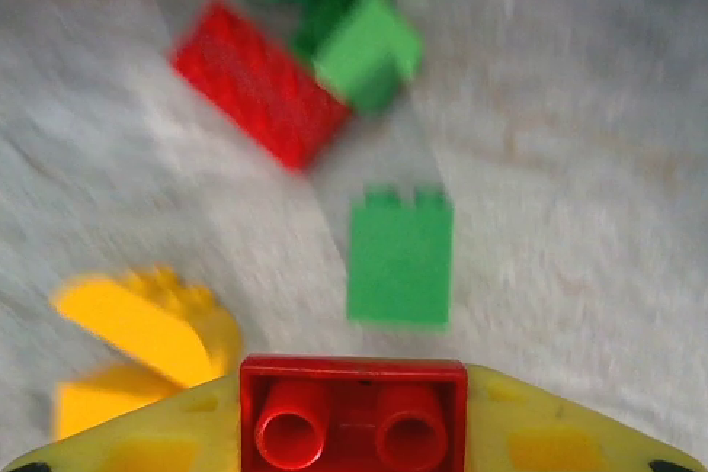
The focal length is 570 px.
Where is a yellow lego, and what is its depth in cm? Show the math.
Pixel: (170, 326)
Endpoints: (130, 356), (178, 280)
Size in the image = sqrt((178 - 130)^2 + (356 - 280)^2) = 90 px
Physical size: about 3.2 cm
Depth = focal length * physical size / size in the image = 570 * 3.2 / 90 = 20.3 cm
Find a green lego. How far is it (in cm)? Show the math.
Pixel: (400, 243)
Endpoints: (397, 323), (403, 203)
Size in the image = sqrt((403 - 397)^2 + (323 - 203)^2) = 120 px
Physical size: about 3.7 cm
Depth = focal length * physical size / size in the image = 570 * 3.7 / 120 = 17.6 cm
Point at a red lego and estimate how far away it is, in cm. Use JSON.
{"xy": [351, 442], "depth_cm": 7.9}
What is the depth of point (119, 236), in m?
0.23
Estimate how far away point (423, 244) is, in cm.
17.2
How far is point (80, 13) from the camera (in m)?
0.23
